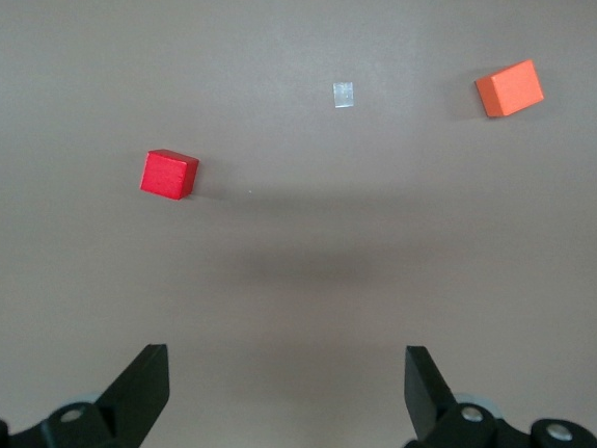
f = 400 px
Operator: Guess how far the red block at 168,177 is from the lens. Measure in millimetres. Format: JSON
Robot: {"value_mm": 491}
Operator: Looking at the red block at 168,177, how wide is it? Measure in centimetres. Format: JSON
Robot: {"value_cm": 6.1}
